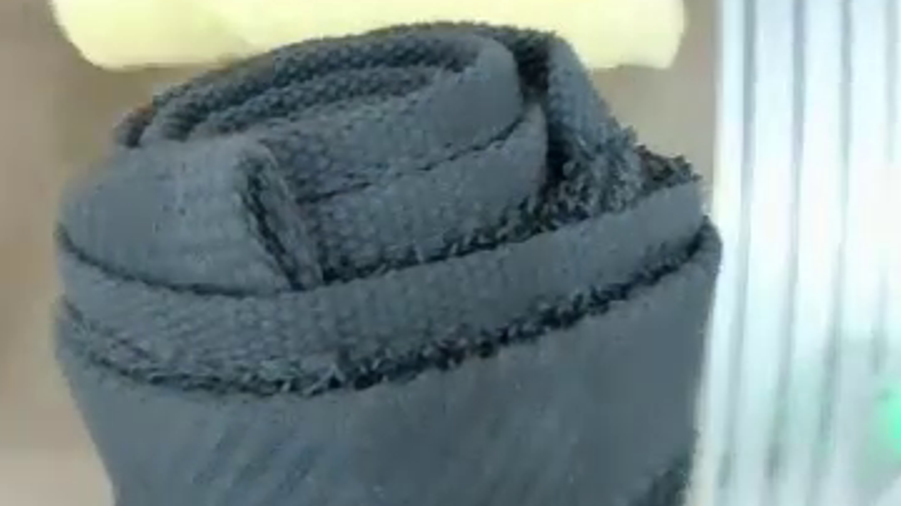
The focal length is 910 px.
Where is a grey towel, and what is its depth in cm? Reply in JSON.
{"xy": [384, 314], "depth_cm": 7.4}
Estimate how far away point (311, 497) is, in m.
0.08
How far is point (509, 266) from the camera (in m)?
0.08
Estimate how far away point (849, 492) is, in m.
0.49
